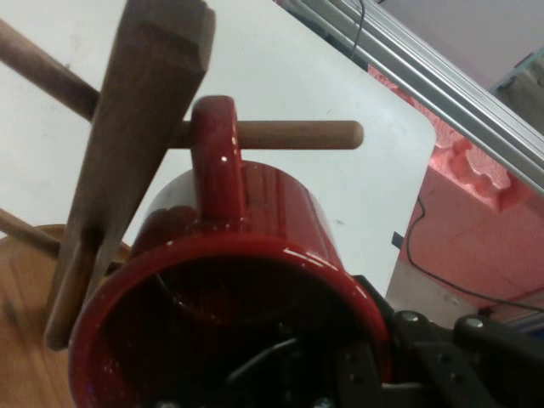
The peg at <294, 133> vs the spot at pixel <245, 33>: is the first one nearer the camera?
yes
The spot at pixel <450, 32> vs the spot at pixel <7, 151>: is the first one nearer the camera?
no
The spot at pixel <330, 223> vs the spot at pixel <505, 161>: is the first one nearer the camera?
yes
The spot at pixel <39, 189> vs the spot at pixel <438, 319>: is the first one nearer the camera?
yes
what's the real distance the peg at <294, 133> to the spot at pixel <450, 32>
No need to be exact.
about 897 millimetres
